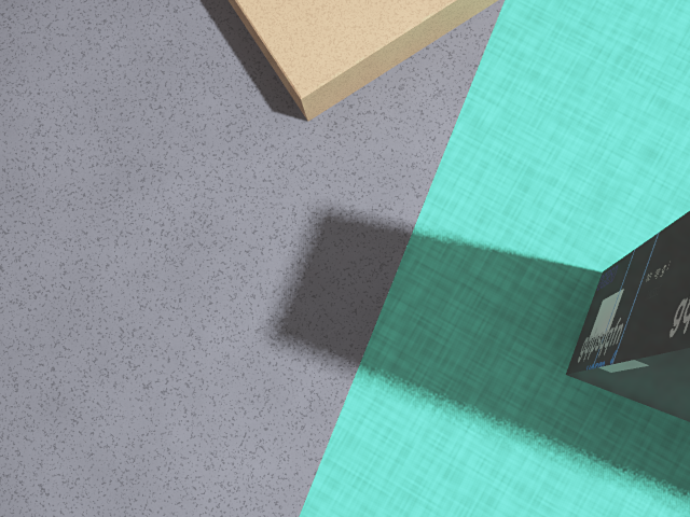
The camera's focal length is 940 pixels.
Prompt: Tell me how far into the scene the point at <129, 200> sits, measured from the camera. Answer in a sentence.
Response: The image puts the point at <129, 200> at a depth of 45.6 cm.

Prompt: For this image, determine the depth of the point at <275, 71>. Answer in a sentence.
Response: The depth at the point at <275, 71> is 45.9 cm.

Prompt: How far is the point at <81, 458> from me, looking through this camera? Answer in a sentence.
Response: From where the picture was taken, the point at <81, 458> is about 43.7 cm away.

